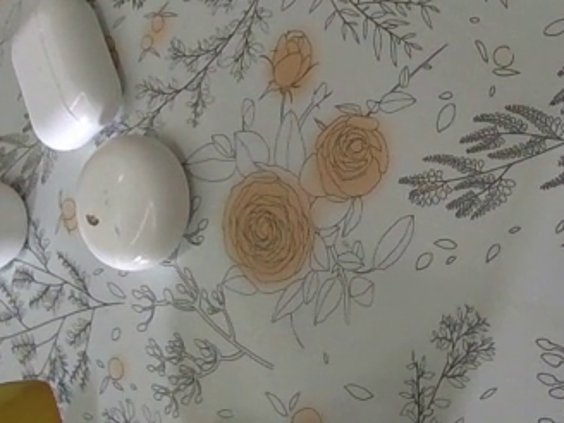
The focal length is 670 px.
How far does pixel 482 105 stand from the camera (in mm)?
181

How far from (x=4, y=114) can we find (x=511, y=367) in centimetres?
25.6

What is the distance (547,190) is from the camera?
171 mm

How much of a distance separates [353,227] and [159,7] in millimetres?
120

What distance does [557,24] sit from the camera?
6.55 inches

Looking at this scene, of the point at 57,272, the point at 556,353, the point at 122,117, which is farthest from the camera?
the point at 57,272

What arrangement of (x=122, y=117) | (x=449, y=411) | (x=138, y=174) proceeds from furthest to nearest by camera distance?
(x=122, y=117) → (x=138, y=174) → (x=449, y=411)

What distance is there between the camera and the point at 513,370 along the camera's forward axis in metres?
0.180

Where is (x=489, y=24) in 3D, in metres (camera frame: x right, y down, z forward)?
(0.057, -0.052, 0.178)

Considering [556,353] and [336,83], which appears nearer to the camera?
[556,353]

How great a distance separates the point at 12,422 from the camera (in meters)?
0.090

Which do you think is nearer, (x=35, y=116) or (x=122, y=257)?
(x=122, y=257)

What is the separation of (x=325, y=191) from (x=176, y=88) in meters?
0.078

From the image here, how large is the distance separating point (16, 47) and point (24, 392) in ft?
0.725

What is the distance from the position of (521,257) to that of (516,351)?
0.026 meters

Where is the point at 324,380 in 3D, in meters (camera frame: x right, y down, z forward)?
(0.014, 0.054, 0.219)

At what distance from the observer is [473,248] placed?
7.28 inches

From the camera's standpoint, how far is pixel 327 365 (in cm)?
21.8

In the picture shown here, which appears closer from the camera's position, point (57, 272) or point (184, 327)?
point (184, 327)

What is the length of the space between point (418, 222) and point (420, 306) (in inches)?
0.97

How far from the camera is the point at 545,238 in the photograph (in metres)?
0.172

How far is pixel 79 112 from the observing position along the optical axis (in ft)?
0.858

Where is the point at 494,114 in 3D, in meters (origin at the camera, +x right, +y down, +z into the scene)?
(0.059, -0.027, 0.179)
